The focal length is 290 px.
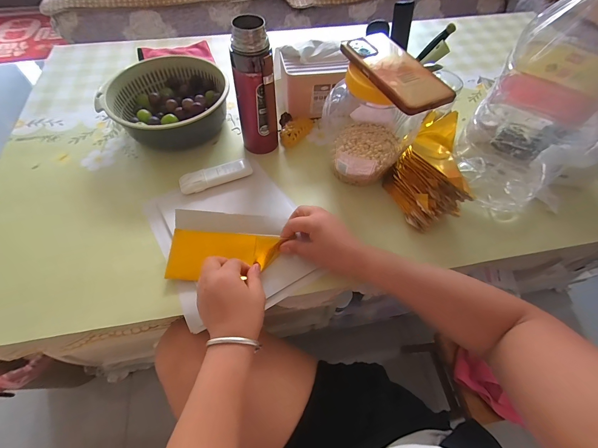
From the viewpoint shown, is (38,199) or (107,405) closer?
(38,199)

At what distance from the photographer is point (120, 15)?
1.065 m

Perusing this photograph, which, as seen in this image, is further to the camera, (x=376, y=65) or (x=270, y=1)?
(x=270, y=1)

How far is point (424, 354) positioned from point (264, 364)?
0.530m

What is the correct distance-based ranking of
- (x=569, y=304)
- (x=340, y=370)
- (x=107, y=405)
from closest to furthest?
1. (x=340, y=370)
2. (x=107, y=405)
3. (x=569, y=304)

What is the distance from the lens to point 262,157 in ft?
1.860

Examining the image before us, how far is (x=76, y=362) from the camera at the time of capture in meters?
0.587

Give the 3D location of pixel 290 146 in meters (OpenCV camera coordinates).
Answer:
(-0.016, -0.153, 0.566)

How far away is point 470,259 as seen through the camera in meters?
0.464

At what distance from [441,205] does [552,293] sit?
830mm

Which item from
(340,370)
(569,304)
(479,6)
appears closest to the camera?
(340,370)

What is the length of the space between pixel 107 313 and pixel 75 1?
4.036ft

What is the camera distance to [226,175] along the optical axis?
510 millimetres

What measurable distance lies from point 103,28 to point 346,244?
4.230 ft

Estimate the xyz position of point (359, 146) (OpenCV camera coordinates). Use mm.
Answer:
(108, -139, 516)

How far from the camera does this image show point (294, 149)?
0.569 metres

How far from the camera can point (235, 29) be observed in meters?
0.397

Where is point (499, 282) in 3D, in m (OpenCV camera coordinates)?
(0.535, 0.158, 0.771)

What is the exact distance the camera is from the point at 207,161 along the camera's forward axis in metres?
0.555

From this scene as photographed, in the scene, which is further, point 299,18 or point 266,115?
point 299,18

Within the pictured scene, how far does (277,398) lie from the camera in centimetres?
38.1

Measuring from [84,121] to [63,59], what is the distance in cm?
26.8

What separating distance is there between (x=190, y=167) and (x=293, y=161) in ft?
0.647
